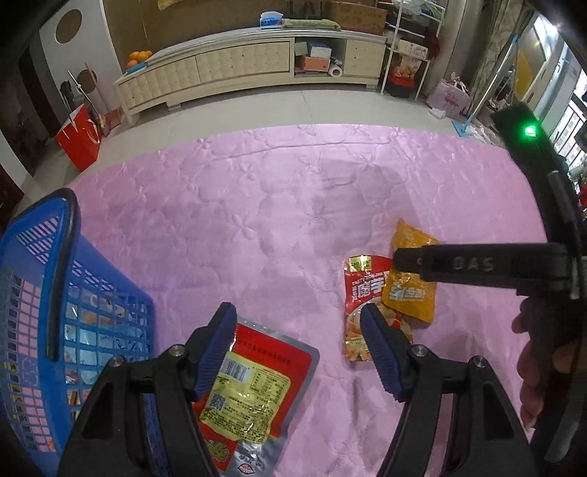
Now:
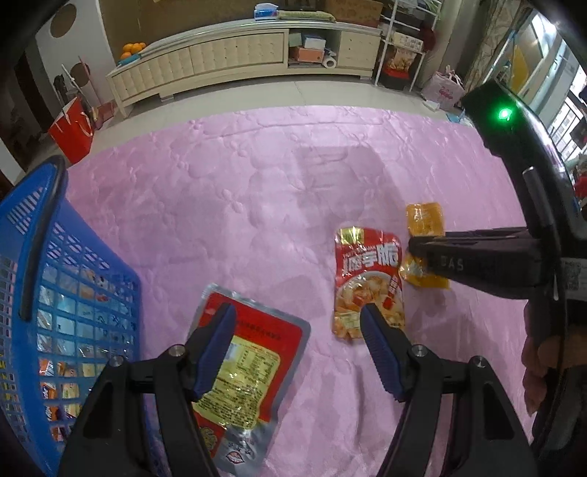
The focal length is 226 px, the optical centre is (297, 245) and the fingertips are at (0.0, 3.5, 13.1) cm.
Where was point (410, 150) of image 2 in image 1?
[417, 170]
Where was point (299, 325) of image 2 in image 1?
[309, 351]
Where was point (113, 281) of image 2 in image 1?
[124, 304]
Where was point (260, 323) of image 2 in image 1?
[271, 348]
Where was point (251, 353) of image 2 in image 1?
[263, 376]
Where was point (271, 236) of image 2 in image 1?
[281, 263]
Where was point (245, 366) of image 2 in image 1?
[257, 388]
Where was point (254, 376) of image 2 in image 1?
[265, 397]
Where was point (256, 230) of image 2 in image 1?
[267, 258]
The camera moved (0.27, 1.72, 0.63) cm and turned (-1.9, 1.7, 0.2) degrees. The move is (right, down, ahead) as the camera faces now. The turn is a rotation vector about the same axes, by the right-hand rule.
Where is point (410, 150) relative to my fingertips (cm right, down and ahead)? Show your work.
Same point in image 1: (417, 170)
Lens distortion: too large to triangulate
Estimated depth ~ 25.3 cm
Right of the camera ~ 15.1 cm
Down from the camera ~ -12.7 cm
Offset = (right, down, depth) - fingertips = (15.1, -12.7, 25.3) - (0.0, 3.5, 13.1) = (15.1, -16.2, 12.2) cm
Between the fingers? no
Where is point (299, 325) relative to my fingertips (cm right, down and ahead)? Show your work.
Same point in image 1: (309, 351)
Lens distortion: too large to triangulate
Estimated depth ~ 15.1 cm
Right of the camera ~ 0.2 cm
Down from the camera ~ 5.6 cm
Offset = (right, down, depth) - fingertips = (0.2, 5.6, 15.1) - (0.0, 3.5, 13.1) = (0.2, 2.1, 2.0) cm
Between the fingers? no
